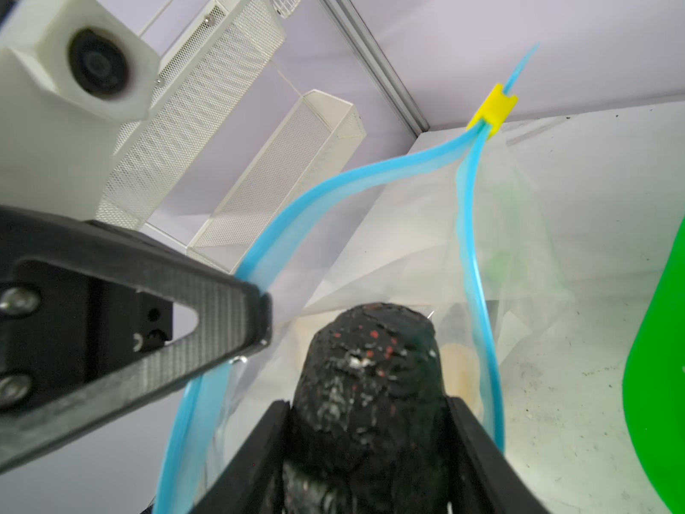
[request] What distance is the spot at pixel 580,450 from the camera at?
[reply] Around 206 mm.
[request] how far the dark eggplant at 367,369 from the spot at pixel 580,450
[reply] It comes to 241 mm.
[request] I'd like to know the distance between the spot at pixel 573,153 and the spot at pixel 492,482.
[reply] I'd say 401 mm.
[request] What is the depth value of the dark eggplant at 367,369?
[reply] 76 mm or so.
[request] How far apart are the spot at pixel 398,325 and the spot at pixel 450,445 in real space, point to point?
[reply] Approximately 37 mm.
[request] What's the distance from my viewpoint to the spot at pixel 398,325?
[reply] It's about 83 mm away.
